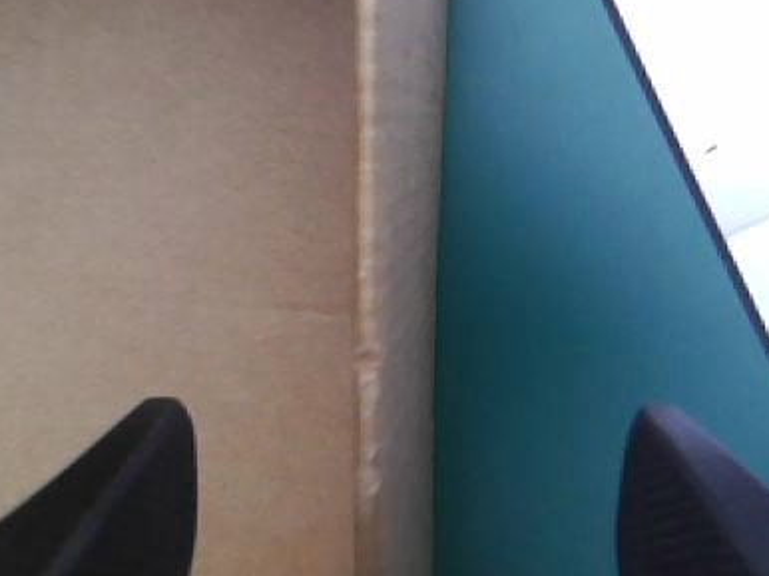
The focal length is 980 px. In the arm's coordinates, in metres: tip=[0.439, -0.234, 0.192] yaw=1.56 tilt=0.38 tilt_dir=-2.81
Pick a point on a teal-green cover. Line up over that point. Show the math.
Teal-green cover: at (558, 282)
Where the gripper would land: (461, 347)
Offset right in the image ≈ 0.022 m
Offset up in the image ≈ 0.016 m
Image right, in the arm's axes = (cos(yaw), sin(yaw)) = (cos(1.56), sin(1.56)) = (0.011, 1.000)
Image up, in the arm's axes = (-sin(yaw), cos(yaw)) = (-1.000, 0.011)
Move = offset right · image right + offset up · image up = 0.022 · (0.011, 1.000) + 0.016 · (-1.000, 0.011) = (-0.016, 0.022) m
New position = tip + move = (0.439, -0.234) + (-0.016, 0.022) = (0.423, -0.212) m
Distance to move = √((-0.016)² + 0.022²) = 0.027 m
Already lined up (within 0.02 m)? 0.027 ≥ 0.02, so no
